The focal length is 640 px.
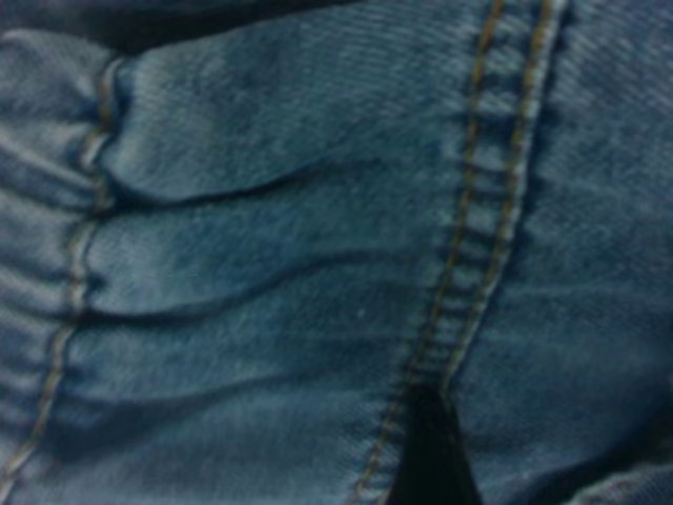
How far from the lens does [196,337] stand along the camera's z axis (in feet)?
0.42
